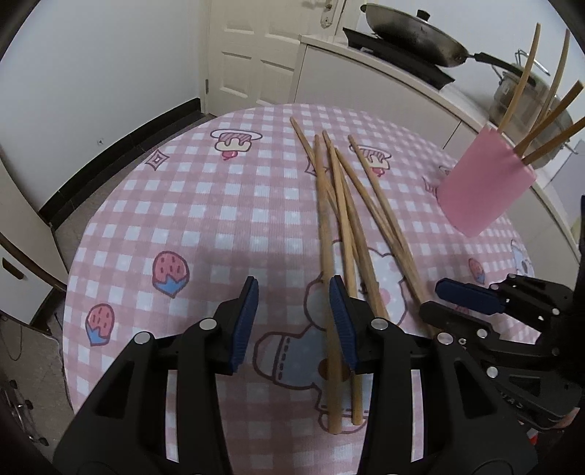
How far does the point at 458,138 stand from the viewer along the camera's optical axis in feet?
1.175

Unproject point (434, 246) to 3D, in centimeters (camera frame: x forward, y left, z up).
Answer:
(18.2, -13.2, -2.0)

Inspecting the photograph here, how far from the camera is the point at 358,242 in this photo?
0.539ft

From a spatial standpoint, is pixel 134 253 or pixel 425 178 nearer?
pixel 134 253

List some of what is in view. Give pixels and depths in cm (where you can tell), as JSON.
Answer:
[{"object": "counter", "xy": [384, 72], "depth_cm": 36.3}, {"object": "pan", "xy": [413, 32]}, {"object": "holder", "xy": [483, 182], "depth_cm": 15.8}, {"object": "table", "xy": [205, 205], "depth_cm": 16.3}]

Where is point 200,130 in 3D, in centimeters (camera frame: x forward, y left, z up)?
(21.5, 10.1, 10.3)

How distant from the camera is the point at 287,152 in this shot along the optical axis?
21.4 centimetres

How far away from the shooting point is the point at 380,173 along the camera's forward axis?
0.738 ft

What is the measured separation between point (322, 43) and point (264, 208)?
449 mm

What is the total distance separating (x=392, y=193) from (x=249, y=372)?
0.648 ft

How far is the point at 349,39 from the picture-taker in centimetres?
38.3

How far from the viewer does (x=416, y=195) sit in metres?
0.217

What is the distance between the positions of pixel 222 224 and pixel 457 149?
487 mm

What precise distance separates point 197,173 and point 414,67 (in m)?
0.488

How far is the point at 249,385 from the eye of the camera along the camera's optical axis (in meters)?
0.101

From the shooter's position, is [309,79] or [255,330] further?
[309,79]

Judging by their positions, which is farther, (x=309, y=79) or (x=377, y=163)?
(x=309, y=79)

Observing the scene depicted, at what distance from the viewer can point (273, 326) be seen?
0.124 metres
